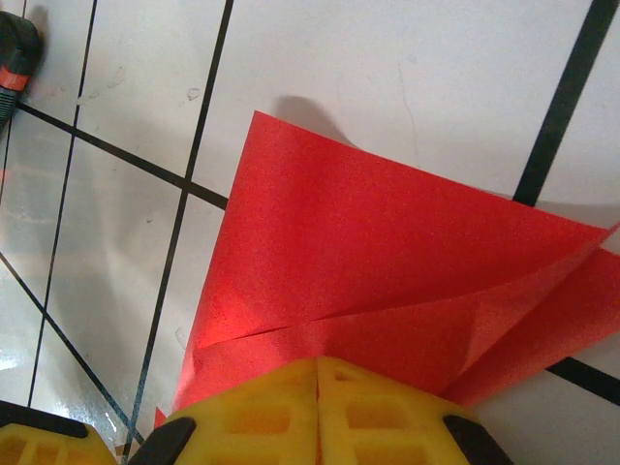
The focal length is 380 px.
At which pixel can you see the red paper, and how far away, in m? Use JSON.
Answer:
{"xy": [387, 252], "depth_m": 0.083}

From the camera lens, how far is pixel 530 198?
0.069 metres

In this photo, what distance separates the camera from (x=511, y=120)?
71 millimetres

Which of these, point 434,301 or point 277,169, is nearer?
point 434,301

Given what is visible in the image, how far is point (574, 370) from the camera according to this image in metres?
0.065

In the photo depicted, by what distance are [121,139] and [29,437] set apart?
114 mm

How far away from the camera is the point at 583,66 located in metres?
0.065

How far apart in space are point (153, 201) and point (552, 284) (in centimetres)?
12.9

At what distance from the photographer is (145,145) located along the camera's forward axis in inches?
5.80

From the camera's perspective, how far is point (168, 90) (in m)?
0.139

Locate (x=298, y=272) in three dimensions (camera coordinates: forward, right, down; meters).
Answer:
(0.098, -0.003, 0.009)

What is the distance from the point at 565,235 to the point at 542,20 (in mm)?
39

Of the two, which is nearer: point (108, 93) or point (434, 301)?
point (434, 301)

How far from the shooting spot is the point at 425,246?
78 millimetres

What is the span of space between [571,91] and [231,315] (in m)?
0.097

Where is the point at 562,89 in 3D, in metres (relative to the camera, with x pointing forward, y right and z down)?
(0.066, 0.044, -0.026)

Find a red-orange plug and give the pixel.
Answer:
[15, 58]

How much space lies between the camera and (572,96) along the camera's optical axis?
0.215 feet

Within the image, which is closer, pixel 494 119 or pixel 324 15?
pixel 494 119
